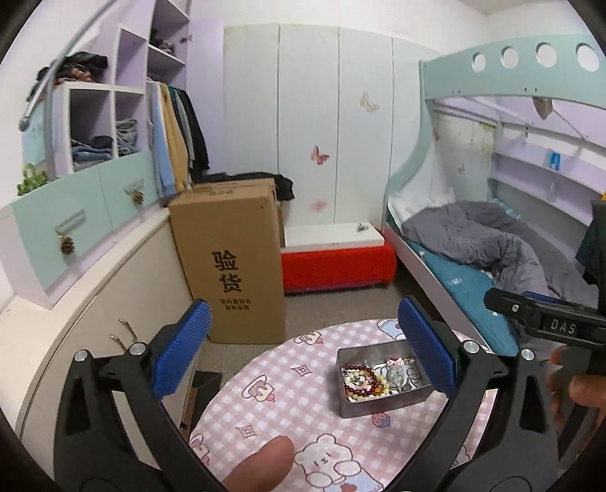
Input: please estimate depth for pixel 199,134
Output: 46.2 inches.
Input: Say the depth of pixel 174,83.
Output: 42.6 inches.
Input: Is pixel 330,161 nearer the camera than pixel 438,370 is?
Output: No.
